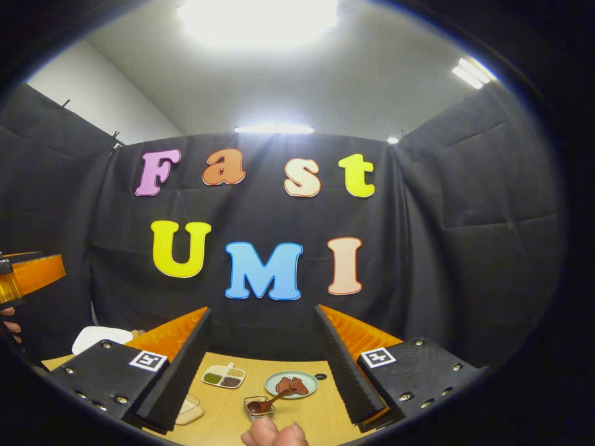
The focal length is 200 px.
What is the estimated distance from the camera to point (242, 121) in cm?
253.5

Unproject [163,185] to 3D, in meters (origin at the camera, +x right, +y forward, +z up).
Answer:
(-0.700, 0.865, 0.235)

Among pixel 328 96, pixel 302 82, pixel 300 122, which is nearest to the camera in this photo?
pixel 302 82

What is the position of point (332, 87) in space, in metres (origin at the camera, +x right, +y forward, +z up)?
(0.534, 1.863, 1.860)

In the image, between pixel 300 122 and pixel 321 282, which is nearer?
pixel 321 282

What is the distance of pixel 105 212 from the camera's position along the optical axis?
0.722 m

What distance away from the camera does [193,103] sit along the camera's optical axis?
75.75 inches

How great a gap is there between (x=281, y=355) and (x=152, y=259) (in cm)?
84.5

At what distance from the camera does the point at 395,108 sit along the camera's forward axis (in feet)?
6.918

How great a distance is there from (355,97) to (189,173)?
7.728ft

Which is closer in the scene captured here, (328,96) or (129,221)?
(129,221)

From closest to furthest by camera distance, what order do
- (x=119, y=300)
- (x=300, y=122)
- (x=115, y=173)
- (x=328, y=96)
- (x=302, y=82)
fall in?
(x=119, y=300) → (x=115, y=173) → (x=302, y=82) → (x=328, y=96) → (x=300, y=122)

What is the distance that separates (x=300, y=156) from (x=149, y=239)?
36.51 inches

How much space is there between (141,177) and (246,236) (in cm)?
71.9

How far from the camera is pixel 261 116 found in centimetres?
248.1

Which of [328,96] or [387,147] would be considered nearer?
[387,147]

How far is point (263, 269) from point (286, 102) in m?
2.445

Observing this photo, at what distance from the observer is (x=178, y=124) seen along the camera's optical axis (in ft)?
7.661

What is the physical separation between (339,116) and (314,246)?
2.506 meters

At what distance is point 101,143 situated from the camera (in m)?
0.702

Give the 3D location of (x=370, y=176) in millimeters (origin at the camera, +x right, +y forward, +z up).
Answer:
(409, 1019, 286)

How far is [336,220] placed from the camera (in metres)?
0.936

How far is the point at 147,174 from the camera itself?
32.68 inches
